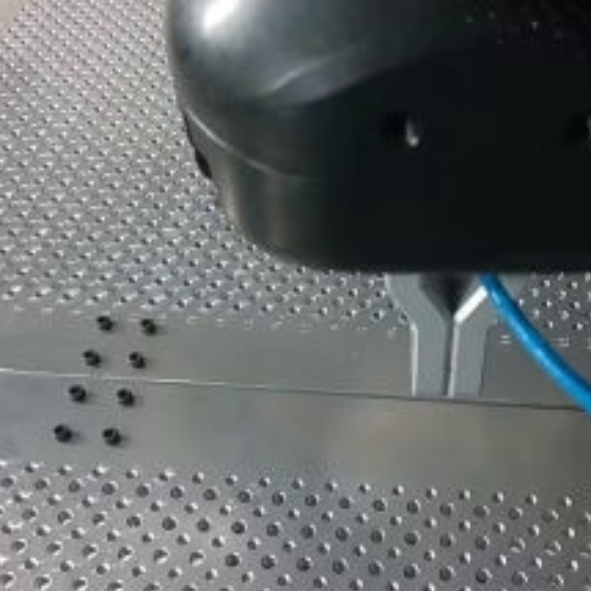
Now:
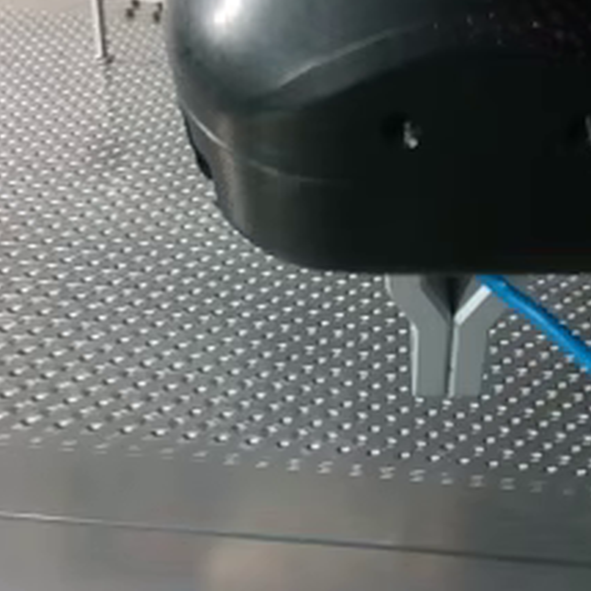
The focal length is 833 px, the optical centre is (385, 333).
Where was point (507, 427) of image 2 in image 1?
out of view
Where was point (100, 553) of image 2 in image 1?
[287, 414]
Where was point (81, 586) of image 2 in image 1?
[274, 441]
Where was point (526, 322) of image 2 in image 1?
out of view
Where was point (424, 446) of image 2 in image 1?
[569, 316]
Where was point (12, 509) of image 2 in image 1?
[208, 379]
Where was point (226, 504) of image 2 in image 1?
[391, 371]
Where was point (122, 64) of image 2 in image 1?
out of view
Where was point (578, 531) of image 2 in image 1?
out of view
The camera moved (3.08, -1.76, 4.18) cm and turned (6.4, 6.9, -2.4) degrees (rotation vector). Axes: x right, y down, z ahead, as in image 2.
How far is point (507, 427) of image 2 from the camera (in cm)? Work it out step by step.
Match in image 1: out of view, so can't triangulate
Estimated depth: about 58.3 cm
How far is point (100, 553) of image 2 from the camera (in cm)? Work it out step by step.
Match in image 1: (287, 414)
Lens distortion: small
Without the rotation = (287, 414) rotated by (-6.4, -6.9, 2.4) degrees = (175, 506)
Parallax in x = 175 - 100 = 75 px
Pixels from centre = 175 - 385 = -210 px
Depth = (focal length * move right - pixels from centre * move ahead) / parallax = (833 * 3.08 - (-210) * 4.18) / 75 = (2565.64 - (-877.8)) / 75 = 3443.44 / 75 = 45.9 cm
